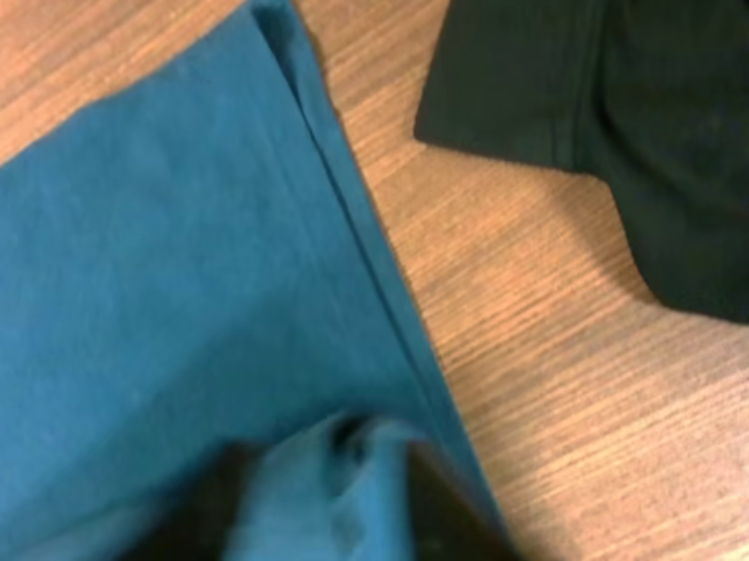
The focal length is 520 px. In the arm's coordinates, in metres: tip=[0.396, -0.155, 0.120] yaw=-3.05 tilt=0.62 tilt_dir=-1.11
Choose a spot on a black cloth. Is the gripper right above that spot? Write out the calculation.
Black cloth: pixel (654, 84)
Where the gripper would land: (401, 397)
Offset right in the picture: about 0.096 m
Offset up in the picture: about 0.115 m
Picture right, in the arm's axes = (cos(yaw), sin(yaw)) = (cos(-3.05), sin(-3.05)) = (-0.996, -0.091)
Picture up, in the arm's axes = (-sin(yaw), cos(yaw)) = (0.091, -0.996)
Move = offset right * picture right + offset up * picture up = 0.096 * (-0.996, -0.091) + 0.115 * (0.091, -0.996) = (-0.085, -0.123) m
New position = tip + move = (0.396, -0.155) + (-0.085, -0.123) = (0.311, -0.278) m
Length of the move = sqrt((-0.085)^2 + (-0.123)^2) = 0.150 m
Lined up (within 0.02 m)? 0.150 >= 0.02, so no
